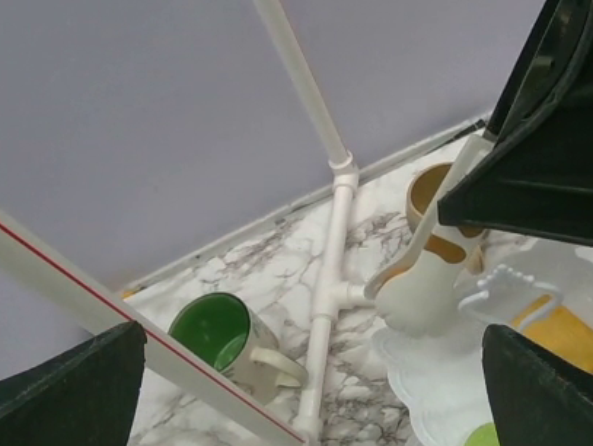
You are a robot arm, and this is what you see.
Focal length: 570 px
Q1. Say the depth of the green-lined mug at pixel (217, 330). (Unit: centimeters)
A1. 65.8

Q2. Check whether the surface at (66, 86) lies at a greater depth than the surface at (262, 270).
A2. no

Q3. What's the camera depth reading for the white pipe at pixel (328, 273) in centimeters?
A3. 70.1

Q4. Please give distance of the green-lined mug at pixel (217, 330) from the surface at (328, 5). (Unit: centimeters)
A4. 37.9

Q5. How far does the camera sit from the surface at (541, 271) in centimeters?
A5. 35.8

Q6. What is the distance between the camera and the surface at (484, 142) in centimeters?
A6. 27.0

